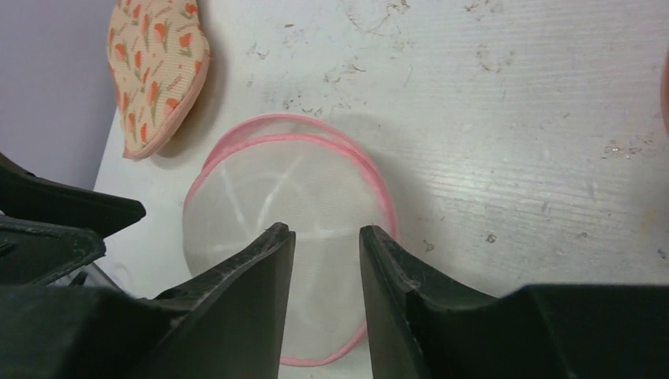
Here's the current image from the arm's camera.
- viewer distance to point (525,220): 18.6 cm
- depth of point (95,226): 24.6 cm
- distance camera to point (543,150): 18.6 cm
